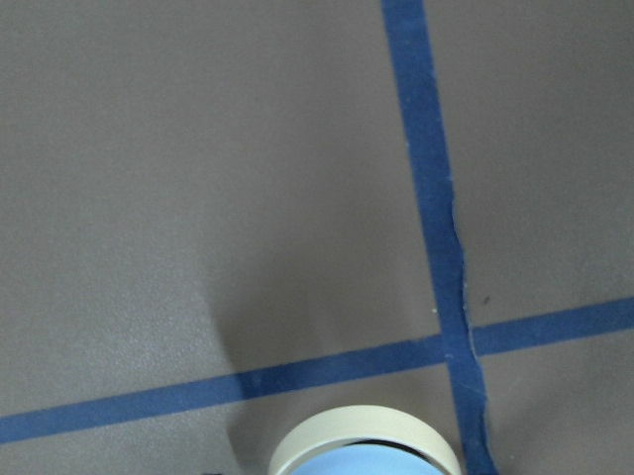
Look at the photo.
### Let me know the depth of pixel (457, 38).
12.6 cm

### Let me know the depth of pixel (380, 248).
14.2 cm

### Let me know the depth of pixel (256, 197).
13.9 cm

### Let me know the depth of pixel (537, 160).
13.4 cm

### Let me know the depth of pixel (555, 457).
15.8 cm

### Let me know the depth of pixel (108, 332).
15.4 cm

